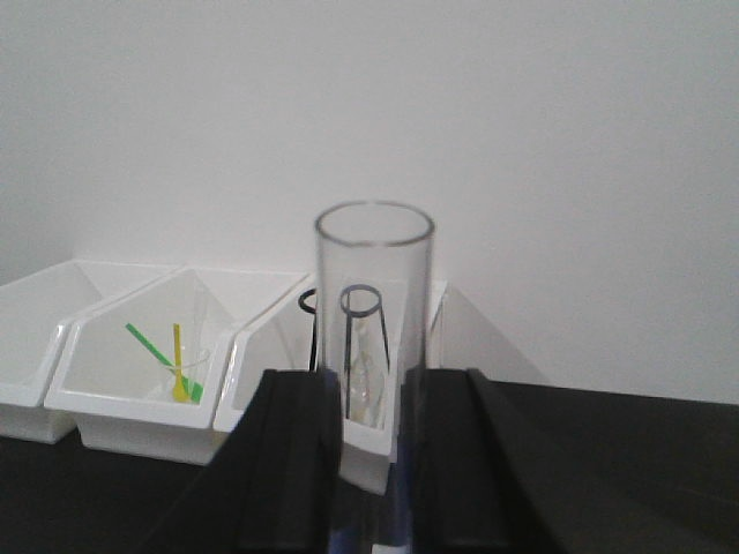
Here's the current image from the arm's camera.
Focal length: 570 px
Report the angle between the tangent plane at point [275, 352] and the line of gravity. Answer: 4 deg
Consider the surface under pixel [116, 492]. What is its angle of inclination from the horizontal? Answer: 0 deg
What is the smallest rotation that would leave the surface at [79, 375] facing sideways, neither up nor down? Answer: 7 deg
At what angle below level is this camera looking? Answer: 18 deg
